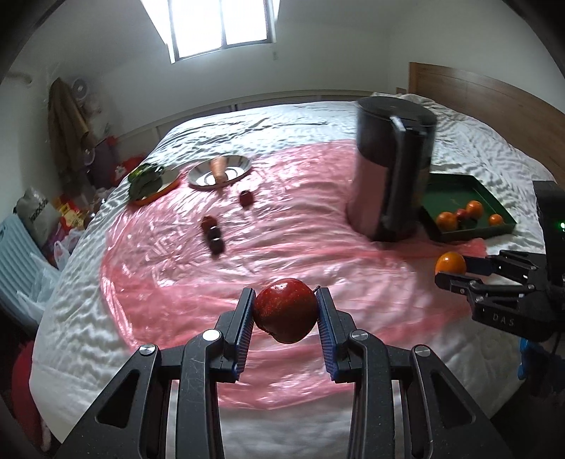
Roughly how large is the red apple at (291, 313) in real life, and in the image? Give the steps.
Real size ≈ 3.2 cm
Edge pixels: (261, 291), (312, 328)
Apparent size = √((312 − 261)² + (328 − 291)²) = 63 px
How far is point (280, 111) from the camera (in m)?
1.172
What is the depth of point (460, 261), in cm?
16.8
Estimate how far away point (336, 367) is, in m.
0.062
